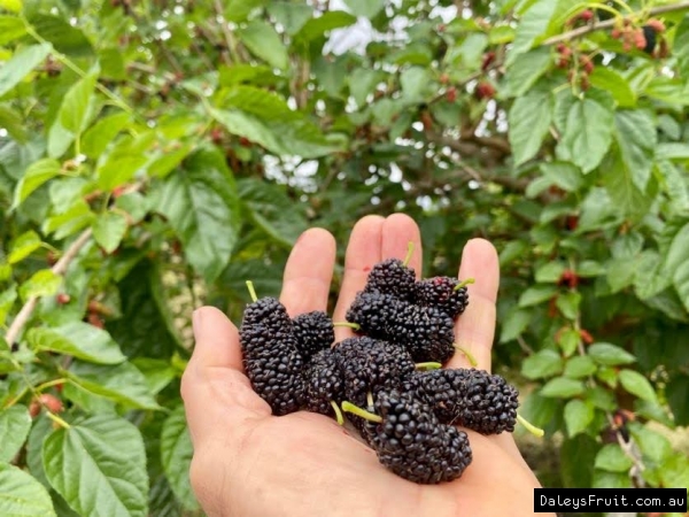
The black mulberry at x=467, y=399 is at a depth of 25.7 centimetres.
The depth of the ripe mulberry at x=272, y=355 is 26.7 centimetres.
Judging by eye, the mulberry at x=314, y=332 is 28.6 centimetres from the camera.
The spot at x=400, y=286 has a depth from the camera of 30.5 centimetres.
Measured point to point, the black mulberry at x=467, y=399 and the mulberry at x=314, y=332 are 5.2 centimetres apart.
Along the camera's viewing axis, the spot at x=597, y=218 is 32.5 centimetres out.
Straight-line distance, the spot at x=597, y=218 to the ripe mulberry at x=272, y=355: 12.4 centimetres.
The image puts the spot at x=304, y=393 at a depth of 26.6 centimetres.
